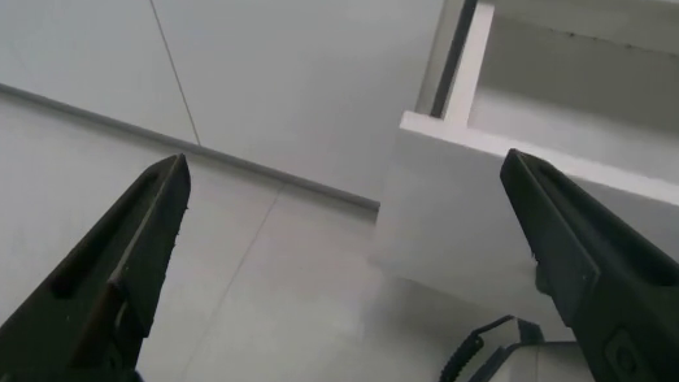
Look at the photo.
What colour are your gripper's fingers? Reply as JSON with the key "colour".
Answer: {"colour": "black"}
Give the depth of the spot at pixel [314, 177] relative to the camera. Answer in cm. Number only.
Answer: 72.8
Range to the spot at pixel [348, 138]? Answer in cm. Number only.
Answer: 62.8
Find the distance between the spot at pixel [645, 12] and the camera. Answer in cm. Number only.
Answer: 57.4
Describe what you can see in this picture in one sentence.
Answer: Between two dark gripper fingers, an open, empty-looking white drawer juts out over a pale tiled floor, with plain white panels behind it and part of a black and grey object at the bottom.
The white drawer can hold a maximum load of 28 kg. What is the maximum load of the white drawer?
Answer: 28 kg
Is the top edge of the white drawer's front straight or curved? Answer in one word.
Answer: Straight
Which one is closer up, the spot at pixel [644, 125] or the floor seen at [59, 181]?
Answer: spot at pixel [644, 125]
